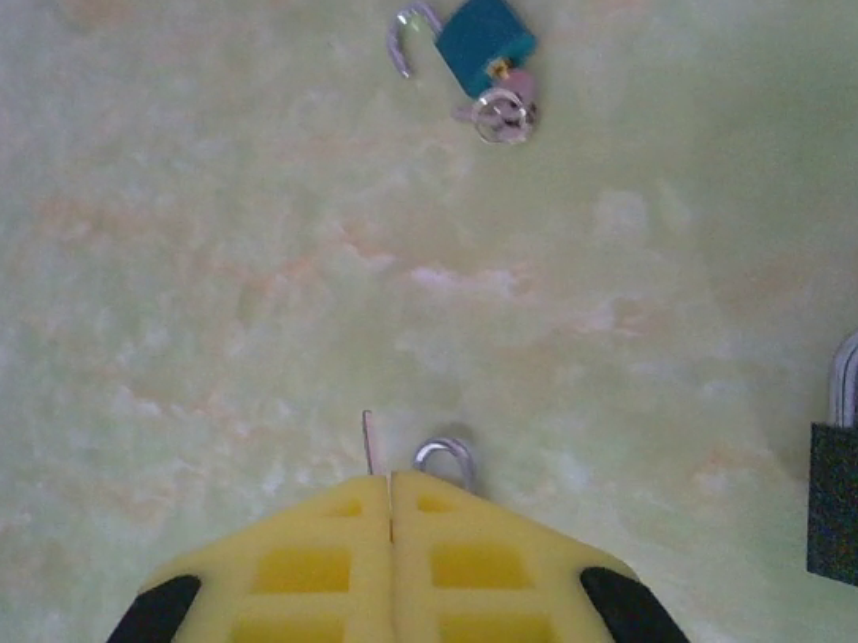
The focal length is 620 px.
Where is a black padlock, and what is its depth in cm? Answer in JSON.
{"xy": [849, 493], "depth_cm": 11.3}
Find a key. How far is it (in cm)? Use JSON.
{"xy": [501, 117], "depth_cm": 18.2}
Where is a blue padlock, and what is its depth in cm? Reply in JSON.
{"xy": [482, 38], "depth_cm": 18.1}
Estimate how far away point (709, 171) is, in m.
0.147
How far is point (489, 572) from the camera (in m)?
0.069
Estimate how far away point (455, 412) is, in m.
0.178
